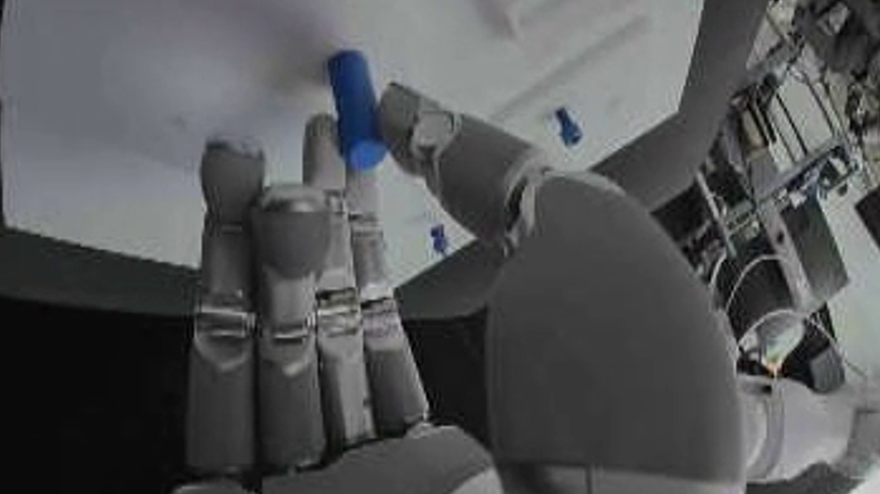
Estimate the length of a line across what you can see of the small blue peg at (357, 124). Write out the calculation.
True span ≈ 4.2 cm
Opposite edges: (345, 50), (365, 167)
Apparent span = √((365 − 345)² + (167 − 50)²) = 119 px
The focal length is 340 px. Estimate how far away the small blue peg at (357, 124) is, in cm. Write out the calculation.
Depth = focal length × true span / apparent span = 340 × 4.2 / 119 = 12.0 cm
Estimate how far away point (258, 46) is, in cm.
11.7
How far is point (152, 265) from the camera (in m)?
0.205
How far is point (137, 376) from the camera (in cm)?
24.6
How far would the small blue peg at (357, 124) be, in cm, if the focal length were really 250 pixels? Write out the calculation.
Depth = focal length × true span / apparent span = 250 × 4.2 / 119 = 8.8 cm
